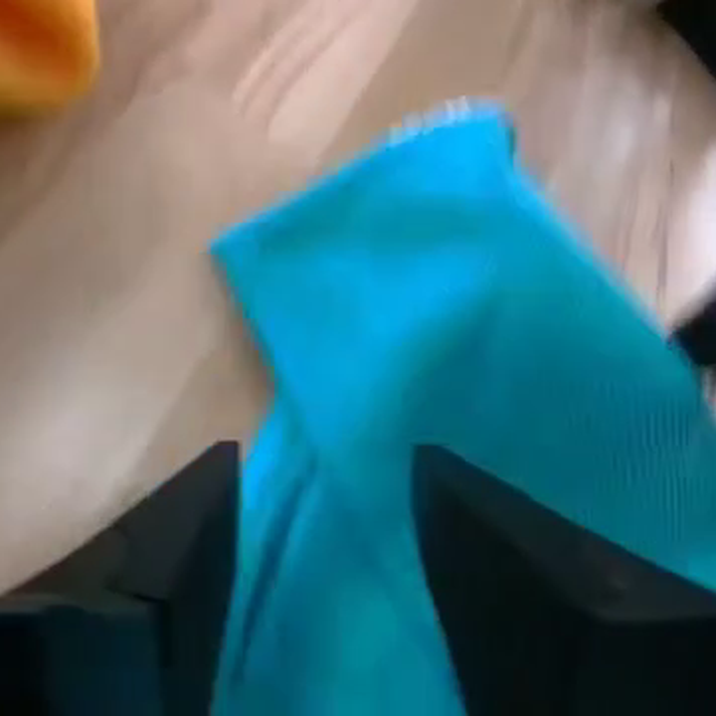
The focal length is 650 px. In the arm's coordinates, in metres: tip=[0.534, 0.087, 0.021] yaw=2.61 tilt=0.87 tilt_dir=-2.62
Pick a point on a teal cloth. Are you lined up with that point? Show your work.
Teal cloth: at (333, 577)
Going straight down, the gripper lands at: (256, 502)
Gap right in the image ≈ 0.018 m
Gap up in the image ≈ -0.015 m
Image right, in the arm's axes = (cos(yaw), sin(yaw)) = (cos(2.61), sin(2.61)) = (-0.862, 0.507)
Image up, in the arm's axes = (-sin(yaw), cos(yaw)) = (-0.507, -0.862)
Move = gap right * image right + gap up * image up = 0.018 * (-0.862, 0.507) + (-0.015) * (-0.507, -0.862) = (-0.008, 0.022) m
Target = tip + move = (0.534, 0.087) + (-0.008, 0.022) = (0.526, 0.109) m
Length of the move = sqrt((-0.008)^2 + 0.022^2) = 0.023 m
Lined up (within 0.02 m)? 0.023 >= 0.02, so no
